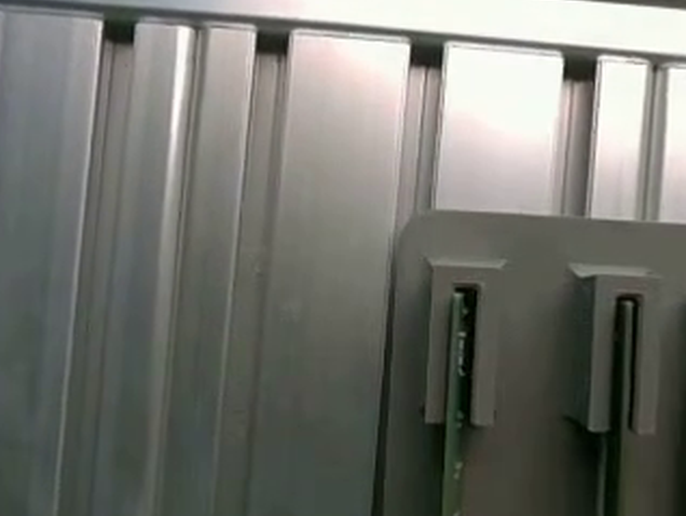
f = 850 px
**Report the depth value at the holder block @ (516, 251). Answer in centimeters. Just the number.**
20.8

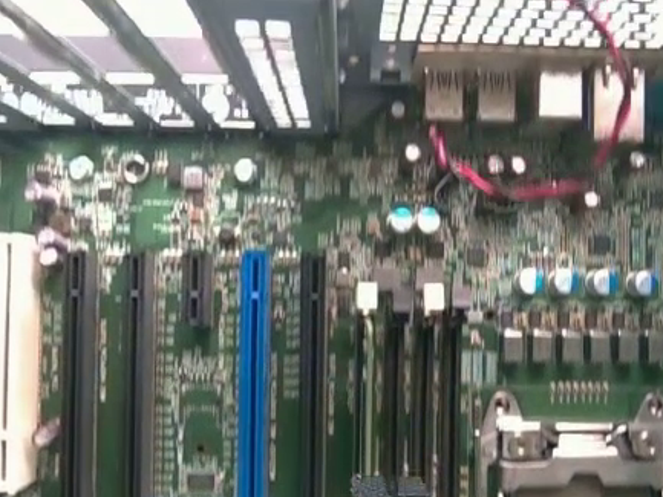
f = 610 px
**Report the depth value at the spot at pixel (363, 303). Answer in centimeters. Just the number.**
19.6

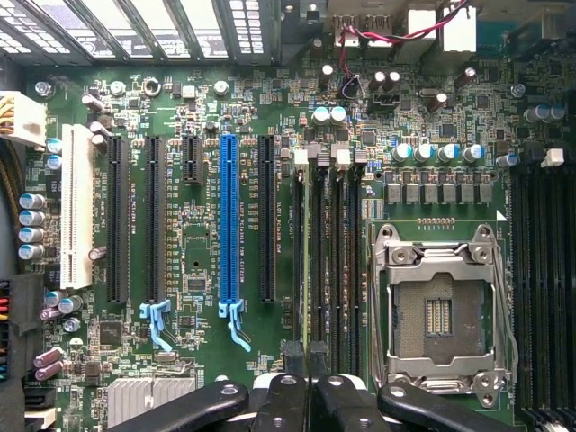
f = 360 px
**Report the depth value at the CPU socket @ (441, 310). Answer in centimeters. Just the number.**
19.8

